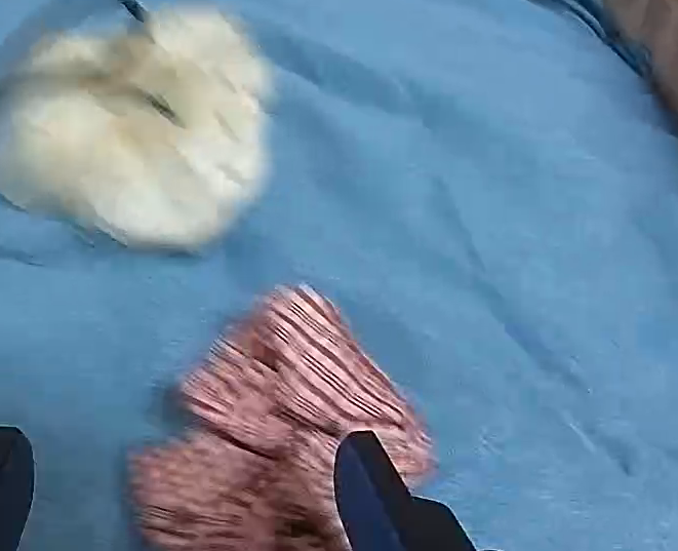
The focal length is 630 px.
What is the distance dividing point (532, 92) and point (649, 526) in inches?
9.70

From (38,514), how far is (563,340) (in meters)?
0.201

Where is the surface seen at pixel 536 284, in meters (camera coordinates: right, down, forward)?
(0.084, 0.004, 0.257)

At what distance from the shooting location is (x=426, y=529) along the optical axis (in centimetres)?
9.4

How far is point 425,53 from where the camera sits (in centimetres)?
34.9

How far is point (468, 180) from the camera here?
0.288 meters

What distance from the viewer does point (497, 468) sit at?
0.204m

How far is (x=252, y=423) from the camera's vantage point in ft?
0.532

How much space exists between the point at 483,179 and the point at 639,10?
0.818 ft

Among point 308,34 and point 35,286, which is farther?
point 308,34

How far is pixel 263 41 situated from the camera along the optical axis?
320mm

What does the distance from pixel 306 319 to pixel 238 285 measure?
0.052 meters

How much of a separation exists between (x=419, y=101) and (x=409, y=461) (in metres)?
0.199

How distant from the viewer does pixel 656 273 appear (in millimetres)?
278

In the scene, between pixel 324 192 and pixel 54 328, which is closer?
pixel 54 328

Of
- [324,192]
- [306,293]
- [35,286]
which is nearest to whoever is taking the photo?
[306,293]

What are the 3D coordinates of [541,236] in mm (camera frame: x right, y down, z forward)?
(92, -17, 275)

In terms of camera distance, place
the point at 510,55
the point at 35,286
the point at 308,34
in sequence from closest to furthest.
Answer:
the point at 35,286 → the point at 308,34 → the point at 510,55

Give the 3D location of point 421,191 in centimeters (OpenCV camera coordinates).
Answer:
(3.7, -3.6, 27.6)

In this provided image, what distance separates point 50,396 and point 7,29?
22.6 cm

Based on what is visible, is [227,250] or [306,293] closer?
[306,293]

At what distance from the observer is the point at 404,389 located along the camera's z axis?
215 millimetres

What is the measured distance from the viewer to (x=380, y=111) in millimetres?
304
